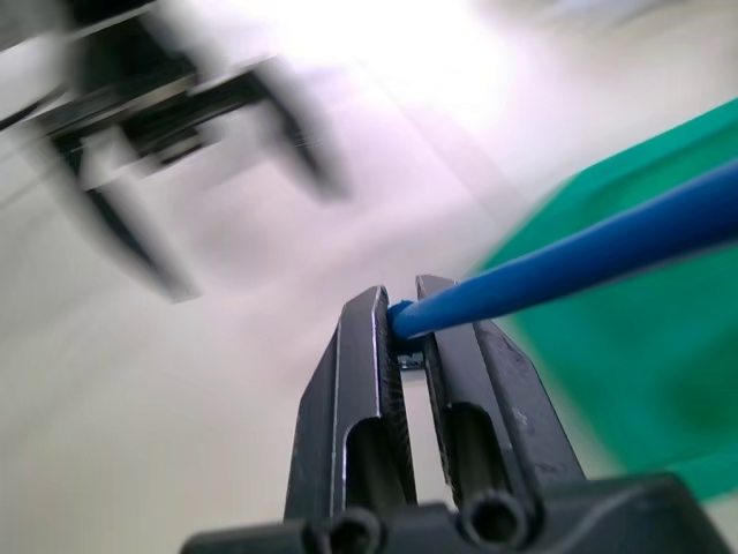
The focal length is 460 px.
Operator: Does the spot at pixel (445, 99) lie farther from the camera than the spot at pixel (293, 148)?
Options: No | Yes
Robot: Yes
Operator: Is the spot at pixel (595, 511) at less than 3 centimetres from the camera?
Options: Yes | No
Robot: No
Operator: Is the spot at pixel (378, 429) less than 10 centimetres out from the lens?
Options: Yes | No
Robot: Yes
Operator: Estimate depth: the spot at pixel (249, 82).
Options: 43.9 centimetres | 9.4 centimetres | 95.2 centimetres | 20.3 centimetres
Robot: 20.3 centimetres
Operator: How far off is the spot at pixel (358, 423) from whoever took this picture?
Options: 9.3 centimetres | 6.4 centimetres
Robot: 6.4 centimetres
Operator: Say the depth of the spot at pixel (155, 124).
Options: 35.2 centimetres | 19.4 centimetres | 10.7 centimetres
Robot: 19.4 centimetres
